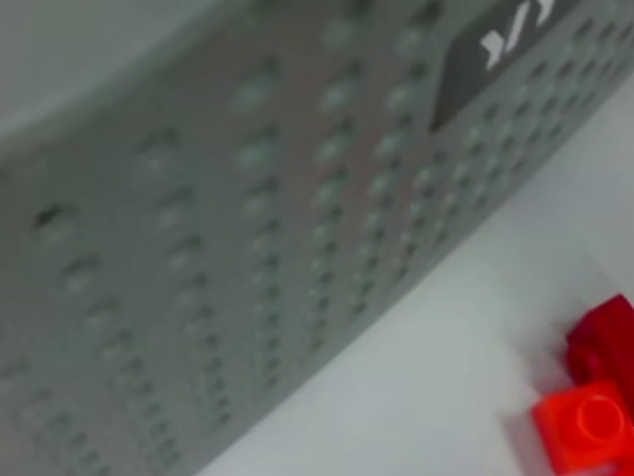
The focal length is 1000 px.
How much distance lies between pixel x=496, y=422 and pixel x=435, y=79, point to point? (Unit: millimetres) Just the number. 110
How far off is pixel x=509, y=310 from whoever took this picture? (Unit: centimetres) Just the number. 21.5
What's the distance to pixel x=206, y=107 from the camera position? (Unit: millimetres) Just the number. 81
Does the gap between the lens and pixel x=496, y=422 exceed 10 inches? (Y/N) N
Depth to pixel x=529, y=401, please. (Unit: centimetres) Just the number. 20.8
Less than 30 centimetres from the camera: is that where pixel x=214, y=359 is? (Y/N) Y
